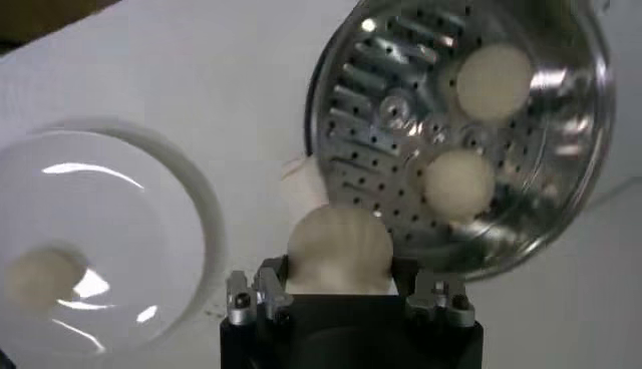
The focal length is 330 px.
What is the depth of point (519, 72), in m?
0.330
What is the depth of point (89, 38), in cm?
42.5
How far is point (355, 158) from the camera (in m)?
0.364
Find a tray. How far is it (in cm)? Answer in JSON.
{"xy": [401, 110], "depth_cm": 36.3}
